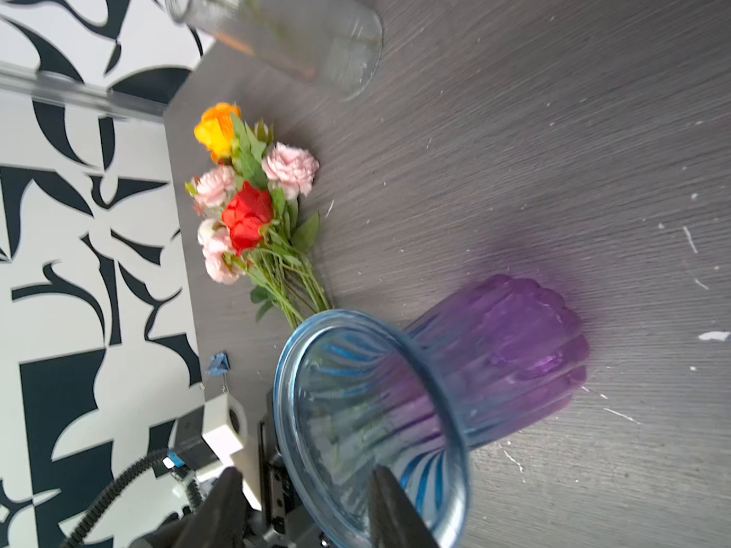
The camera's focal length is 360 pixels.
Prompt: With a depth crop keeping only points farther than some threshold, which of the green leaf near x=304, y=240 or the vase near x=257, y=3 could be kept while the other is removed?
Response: The green leaf

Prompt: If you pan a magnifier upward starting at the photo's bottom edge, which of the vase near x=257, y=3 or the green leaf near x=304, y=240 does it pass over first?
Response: The green leaf

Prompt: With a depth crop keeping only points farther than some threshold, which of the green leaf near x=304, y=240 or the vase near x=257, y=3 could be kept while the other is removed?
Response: The green leaf

